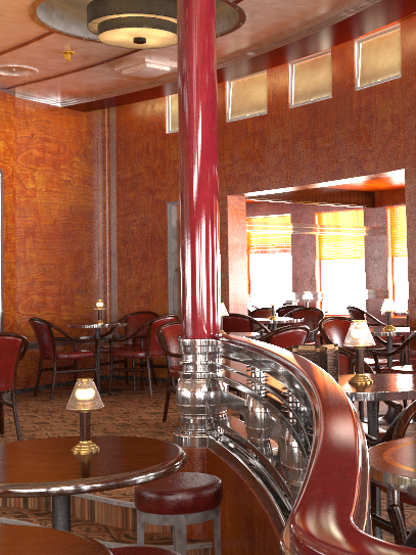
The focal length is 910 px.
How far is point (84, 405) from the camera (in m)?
3.14
